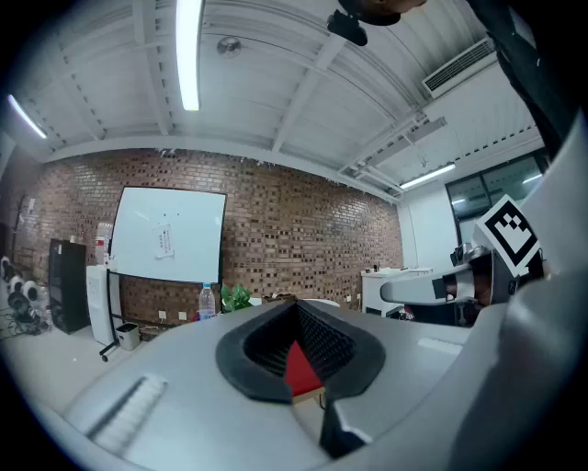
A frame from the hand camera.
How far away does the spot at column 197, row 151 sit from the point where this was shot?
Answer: 1.529 meters
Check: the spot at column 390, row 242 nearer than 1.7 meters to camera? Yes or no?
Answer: no
